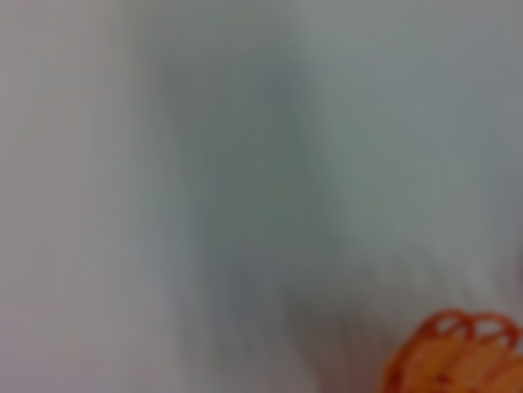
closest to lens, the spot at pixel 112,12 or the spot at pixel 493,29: spot at pixel 112,12
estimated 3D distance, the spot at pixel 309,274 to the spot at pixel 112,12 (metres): 0.152
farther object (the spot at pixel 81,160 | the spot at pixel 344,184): spot at pixel 344,184
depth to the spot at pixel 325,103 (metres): 0.281
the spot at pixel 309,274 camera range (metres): 0.243
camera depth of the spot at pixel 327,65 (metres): 0.290
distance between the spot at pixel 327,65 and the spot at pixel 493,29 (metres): 0.191
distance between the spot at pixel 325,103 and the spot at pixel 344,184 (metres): 0.048
